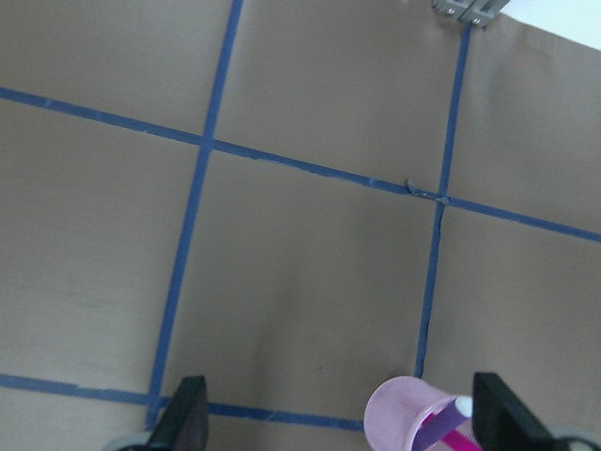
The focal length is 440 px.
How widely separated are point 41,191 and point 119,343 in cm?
14.9

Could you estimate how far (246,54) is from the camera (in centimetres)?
43.3

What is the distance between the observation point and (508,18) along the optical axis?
0.51 m

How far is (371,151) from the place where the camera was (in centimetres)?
44.9

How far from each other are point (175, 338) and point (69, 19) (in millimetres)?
309

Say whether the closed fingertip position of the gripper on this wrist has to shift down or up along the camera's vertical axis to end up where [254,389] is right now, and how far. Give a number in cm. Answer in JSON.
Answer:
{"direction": "down", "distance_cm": 9.0}

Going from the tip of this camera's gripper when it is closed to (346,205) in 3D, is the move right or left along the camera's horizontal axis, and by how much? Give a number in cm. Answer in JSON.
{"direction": "right", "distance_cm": 3.1}

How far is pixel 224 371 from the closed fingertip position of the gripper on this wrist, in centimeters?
25.7

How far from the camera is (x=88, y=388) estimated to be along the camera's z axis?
14.47 inches

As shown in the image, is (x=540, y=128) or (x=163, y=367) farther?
(x=540, y=128)

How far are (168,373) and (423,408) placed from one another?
0.22 m

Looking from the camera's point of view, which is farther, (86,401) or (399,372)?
(399,372)

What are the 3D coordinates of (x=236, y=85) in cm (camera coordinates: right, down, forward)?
(-6.6, -13.9, 42.8)

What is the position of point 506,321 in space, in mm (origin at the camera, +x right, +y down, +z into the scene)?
(214, 99, 458)

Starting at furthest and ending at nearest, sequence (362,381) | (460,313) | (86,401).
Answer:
(460,313)
(362,381)
(86,401)

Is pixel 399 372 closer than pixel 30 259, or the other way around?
pixel 30 259

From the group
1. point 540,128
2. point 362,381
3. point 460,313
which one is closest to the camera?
point 362,381

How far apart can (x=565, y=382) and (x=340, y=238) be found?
29.2 centimetres

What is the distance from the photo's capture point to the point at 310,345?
41.1 cm

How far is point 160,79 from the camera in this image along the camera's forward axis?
16.24 inches

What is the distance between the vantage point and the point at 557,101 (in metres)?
0.51

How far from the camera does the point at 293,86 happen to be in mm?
440

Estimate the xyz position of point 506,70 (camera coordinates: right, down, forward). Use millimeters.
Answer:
(233, -179, 498)

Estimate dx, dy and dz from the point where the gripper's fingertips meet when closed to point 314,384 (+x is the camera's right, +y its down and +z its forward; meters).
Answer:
(-0.002, 0.090, 0.247)

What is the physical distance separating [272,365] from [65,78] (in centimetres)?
32.2

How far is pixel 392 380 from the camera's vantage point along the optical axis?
420 mm

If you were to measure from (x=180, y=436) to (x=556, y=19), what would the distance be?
594mm
